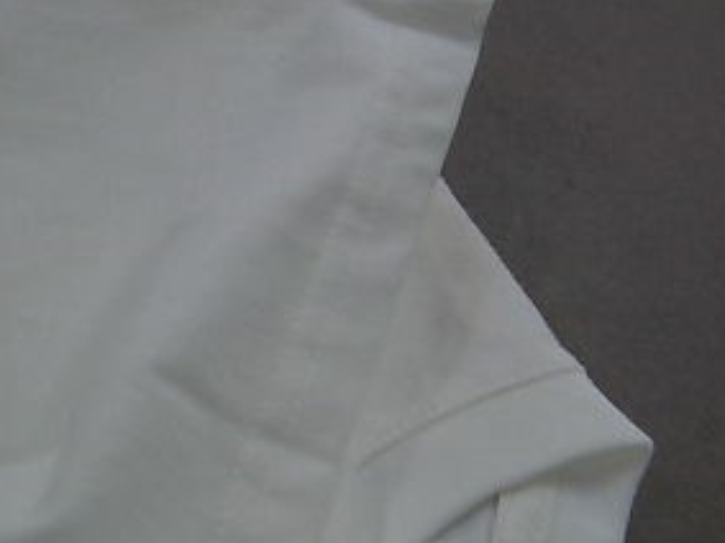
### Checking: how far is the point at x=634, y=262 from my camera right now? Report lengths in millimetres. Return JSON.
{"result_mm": 278}

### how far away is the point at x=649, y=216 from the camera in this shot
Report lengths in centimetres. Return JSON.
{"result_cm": 28.7}

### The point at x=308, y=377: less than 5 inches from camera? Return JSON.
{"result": false}

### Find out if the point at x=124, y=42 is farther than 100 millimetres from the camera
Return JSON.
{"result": true}

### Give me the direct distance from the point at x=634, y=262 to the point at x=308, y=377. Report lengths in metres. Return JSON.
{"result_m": 0.093}

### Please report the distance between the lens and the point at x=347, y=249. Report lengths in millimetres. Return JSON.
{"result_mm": 241}

